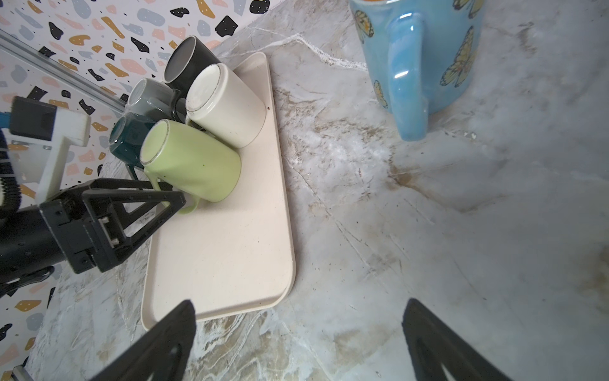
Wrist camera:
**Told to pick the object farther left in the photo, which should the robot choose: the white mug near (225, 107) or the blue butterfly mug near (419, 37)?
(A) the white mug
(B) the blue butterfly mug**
A

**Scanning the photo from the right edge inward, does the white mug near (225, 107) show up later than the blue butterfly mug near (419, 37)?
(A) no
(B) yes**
B

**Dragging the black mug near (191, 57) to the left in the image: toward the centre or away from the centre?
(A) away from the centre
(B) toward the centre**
A

